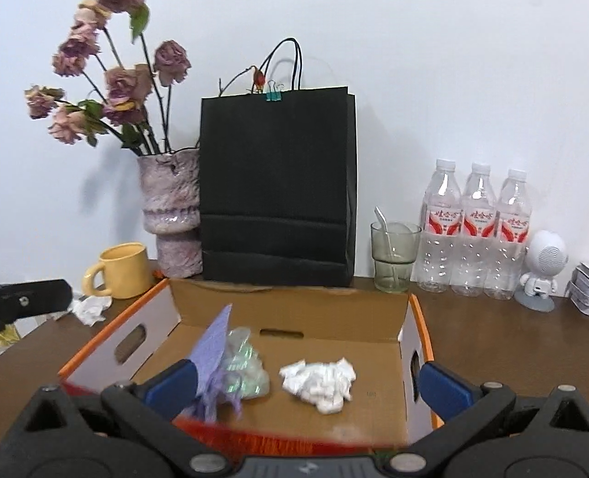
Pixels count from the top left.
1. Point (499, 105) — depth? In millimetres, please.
~479 mm
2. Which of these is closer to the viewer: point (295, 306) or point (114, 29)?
point (295, 306)
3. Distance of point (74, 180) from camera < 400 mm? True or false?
false
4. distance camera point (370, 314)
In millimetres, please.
~408 mm
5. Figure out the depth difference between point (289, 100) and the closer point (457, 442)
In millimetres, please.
~435 mm
